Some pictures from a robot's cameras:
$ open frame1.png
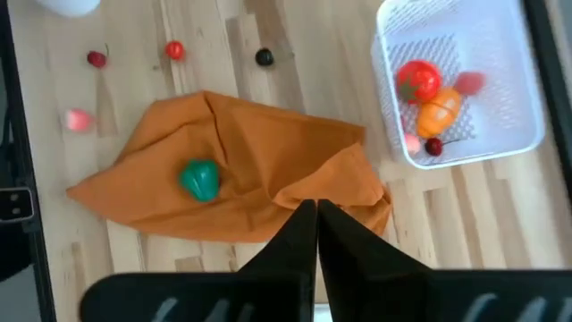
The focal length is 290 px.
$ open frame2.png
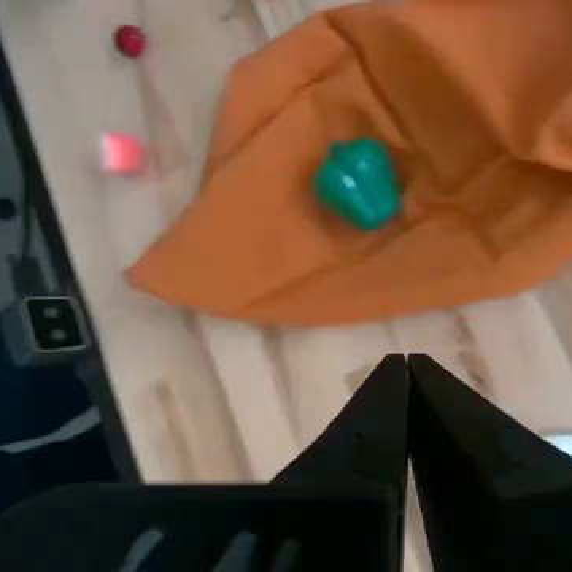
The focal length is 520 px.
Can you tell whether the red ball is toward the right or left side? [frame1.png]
right
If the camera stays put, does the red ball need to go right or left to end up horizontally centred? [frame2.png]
right
